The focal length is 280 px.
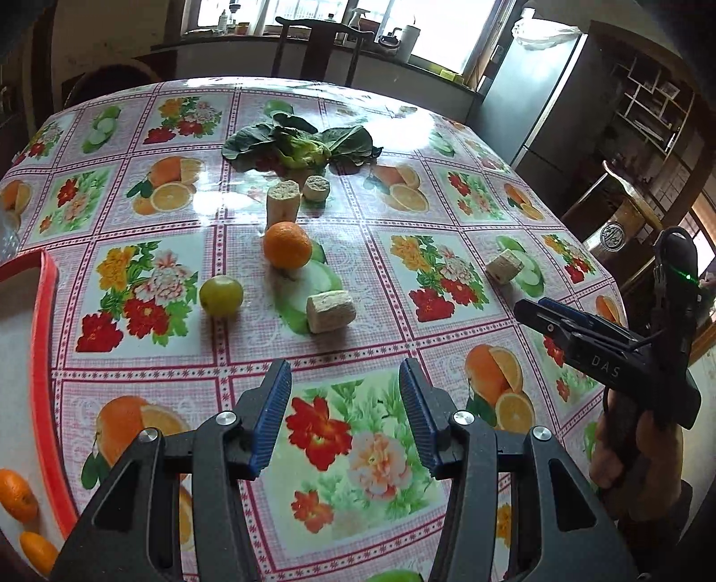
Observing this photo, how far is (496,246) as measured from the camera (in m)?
0.279

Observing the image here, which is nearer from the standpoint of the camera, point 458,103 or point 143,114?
point 143,114

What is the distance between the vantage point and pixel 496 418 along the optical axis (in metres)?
0.166

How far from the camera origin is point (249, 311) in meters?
0.168

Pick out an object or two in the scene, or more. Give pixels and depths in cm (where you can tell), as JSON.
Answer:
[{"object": "table", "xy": [134, 349], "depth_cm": 13.0}, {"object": "red tray", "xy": [43, 349]}]

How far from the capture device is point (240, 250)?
19.3 cm

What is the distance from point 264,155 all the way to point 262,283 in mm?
160

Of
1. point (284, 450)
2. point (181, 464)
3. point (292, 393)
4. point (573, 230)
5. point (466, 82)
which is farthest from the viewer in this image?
point (466, 82)

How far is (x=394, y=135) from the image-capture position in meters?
0.349

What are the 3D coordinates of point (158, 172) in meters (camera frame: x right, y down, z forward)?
(-0.189, -0.124, 0.214)

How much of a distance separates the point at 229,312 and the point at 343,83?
1.406 meters

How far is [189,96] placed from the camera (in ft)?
0.838

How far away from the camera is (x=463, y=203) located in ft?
1.041

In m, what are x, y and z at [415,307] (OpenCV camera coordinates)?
(0.055, 0.010, 0.206)

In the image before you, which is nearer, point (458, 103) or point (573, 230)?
point (573, 230)

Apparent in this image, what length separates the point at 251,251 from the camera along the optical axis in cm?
19.5

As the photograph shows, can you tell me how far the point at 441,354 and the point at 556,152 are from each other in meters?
1.521
